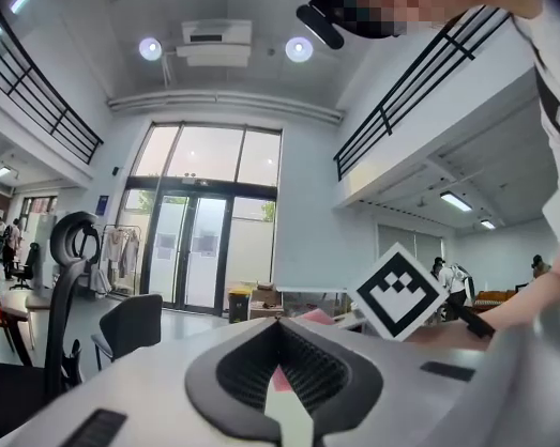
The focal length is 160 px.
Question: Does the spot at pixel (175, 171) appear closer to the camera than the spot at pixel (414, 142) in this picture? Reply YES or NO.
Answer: NO

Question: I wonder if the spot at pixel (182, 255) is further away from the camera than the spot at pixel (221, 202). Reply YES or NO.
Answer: NO

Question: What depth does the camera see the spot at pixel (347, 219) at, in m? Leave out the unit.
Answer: 3.40

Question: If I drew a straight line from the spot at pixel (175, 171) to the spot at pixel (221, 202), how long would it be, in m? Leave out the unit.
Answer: 1.36

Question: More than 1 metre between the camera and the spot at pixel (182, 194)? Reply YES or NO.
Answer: YES

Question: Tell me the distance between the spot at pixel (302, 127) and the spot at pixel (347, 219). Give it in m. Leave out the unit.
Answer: 2.56

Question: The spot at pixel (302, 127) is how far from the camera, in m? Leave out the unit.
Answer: 3.85

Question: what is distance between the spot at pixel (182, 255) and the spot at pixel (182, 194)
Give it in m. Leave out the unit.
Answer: 1.29

